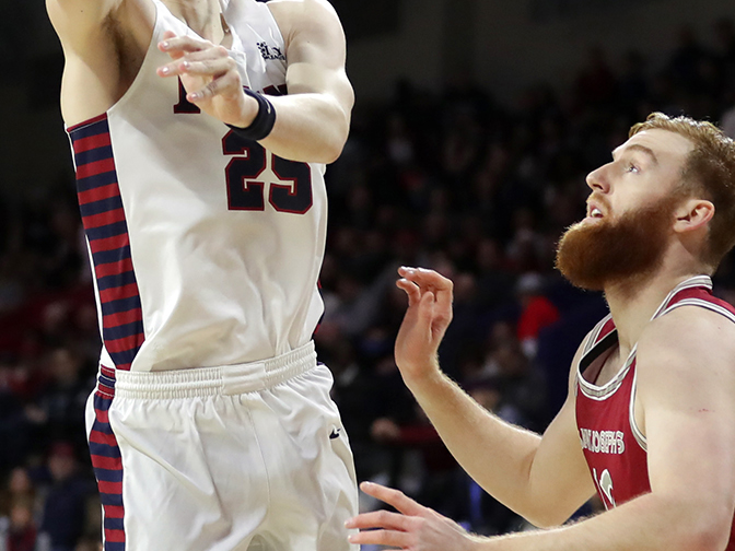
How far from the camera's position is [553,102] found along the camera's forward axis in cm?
2119

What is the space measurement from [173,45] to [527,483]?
1.28 metres

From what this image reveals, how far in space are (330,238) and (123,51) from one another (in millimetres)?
16542

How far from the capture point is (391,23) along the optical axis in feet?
80.0

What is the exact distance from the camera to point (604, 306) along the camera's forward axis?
17.5 m

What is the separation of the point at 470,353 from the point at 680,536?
12.8 m

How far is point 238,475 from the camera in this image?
4628 millimetres

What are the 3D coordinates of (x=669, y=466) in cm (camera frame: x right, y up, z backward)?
(52, -33, -394)

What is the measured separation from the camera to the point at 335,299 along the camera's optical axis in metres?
19.4

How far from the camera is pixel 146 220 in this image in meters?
4.68

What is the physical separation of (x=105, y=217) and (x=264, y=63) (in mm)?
487

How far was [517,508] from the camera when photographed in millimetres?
4834

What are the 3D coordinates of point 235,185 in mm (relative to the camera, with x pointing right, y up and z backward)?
(-276, 189, -4694)

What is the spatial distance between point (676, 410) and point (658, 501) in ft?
0.63

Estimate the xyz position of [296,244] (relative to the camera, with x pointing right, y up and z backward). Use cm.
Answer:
(-15, 7, -480)

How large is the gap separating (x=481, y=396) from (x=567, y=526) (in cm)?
1143

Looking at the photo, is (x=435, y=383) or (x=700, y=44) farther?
(x=700, y=44)

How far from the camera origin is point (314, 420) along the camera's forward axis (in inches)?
188

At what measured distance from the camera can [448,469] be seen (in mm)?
16152
